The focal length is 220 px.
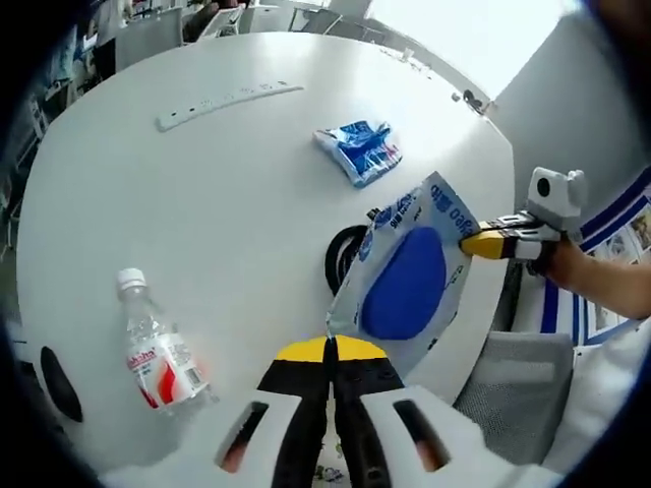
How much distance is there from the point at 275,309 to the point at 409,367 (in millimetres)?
144

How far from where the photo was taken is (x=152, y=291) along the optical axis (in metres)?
0.150

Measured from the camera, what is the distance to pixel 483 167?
20.23 inches

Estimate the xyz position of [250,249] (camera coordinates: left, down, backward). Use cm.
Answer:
(8.0, 0.7, -20.3)

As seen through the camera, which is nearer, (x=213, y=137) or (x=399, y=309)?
(x=399, y=309)

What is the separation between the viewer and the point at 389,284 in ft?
0.536

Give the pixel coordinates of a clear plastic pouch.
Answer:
(406,276)

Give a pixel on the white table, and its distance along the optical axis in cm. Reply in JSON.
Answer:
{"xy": [203, 214], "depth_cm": 20.0}

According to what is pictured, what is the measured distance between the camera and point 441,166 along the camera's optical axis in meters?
0.397

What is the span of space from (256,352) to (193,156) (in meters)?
0.246

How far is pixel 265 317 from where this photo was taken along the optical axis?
18.2 centimetres

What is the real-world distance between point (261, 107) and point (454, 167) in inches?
16.77

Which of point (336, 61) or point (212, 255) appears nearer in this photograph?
point (212, 255)

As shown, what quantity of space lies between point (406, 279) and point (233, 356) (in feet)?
0.542

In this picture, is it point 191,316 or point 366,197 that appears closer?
point 191,316

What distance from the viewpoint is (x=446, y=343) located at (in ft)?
0.750

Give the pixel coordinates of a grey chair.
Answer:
[519,381]

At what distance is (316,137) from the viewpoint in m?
0.286

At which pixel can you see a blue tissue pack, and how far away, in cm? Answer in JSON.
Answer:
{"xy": [358, 150], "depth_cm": 28.3}

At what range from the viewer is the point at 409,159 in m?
0.359

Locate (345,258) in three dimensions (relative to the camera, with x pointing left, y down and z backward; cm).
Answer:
(-1.5, 1.7, -23.1)

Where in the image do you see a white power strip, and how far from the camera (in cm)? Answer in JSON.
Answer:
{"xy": [230, 101], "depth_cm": 28.4}
